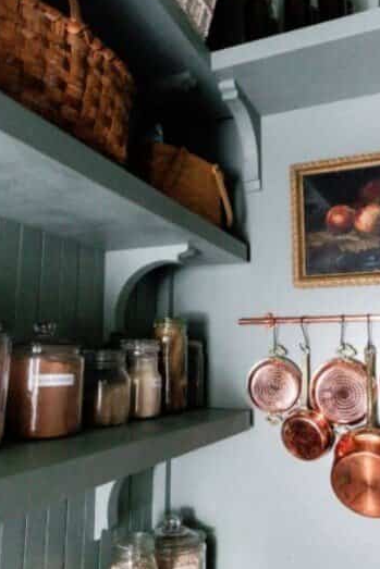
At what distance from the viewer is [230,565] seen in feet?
3.95

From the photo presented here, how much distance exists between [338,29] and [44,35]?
0.60m

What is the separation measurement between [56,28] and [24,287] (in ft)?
1.43

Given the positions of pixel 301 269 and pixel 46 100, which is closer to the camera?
pixel 46 100

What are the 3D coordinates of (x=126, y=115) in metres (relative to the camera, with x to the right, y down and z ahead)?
(-0.10, -0.27, 0.83)

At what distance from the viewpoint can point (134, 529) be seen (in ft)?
4.03

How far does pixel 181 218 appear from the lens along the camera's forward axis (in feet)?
2.96

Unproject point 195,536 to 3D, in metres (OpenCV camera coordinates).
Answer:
(0.01, 0.55, 1.16)

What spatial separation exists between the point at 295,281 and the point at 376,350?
228 millimetres

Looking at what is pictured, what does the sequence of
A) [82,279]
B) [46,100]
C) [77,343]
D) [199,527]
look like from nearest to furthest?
[46,100] → [77,343] → [82,279] → [199,527]

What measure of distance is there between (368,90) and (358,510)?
90cm

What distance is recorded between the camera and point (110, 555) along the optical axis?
1.12 meters

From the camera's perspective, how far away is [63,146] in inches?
24.4

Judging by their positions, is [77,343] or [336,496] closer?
[77,343]

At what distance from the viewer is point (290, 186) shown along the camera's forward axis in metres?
1.23

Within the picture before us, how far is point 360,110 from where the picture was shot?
1.18 meters

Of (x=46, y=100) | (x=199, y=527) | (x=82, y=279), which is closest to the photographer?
(x=46, y=100)

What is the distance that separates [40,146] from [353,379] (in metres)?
0.81

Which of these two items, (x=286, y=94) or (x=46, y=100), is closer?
(x=46, y=100)

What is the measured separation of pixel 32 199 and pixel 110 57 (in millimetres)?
231

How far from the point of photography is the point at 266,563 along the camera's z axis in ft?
3.83

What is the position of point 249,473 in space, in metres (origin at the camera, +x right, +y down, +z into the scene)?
(0.14, 0.43, 1.21)

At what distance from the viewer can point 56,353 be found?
2.41 feet
